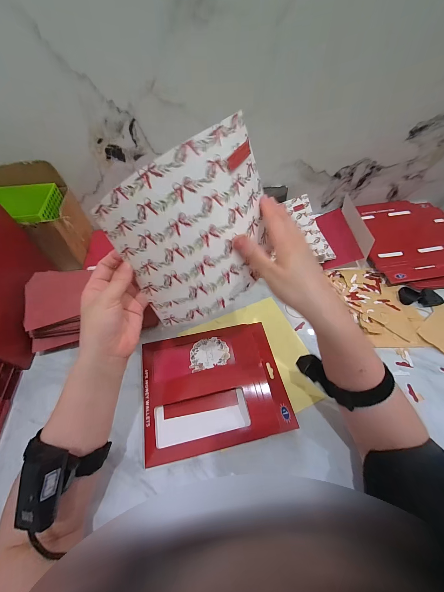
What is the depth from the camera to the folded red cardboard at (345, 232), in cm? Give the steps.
Edge pixels: (347, 195), (347, 267)
Physical size parallel to the image plane ≈ 16.9 cm
Apparent size = 267 - 195 = 72 px
Focal length ≈ 240 px
Depth = focal length * physical size / apparent size = 240 * 16.9 / 72 = 56.3 cm
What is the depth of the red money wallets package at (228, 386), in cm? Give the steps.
Edge pixels: (144, 452), (295, 413)
Physical size parallel to the image plane ≈ 26.5 cm
Apparent size = sqrt((295 - 144)^2 + (452 - 413)^2) = 156 px
Depth = focal length * physical size / apparent size = 240 * 26.5 / 156 = 40.8 cm
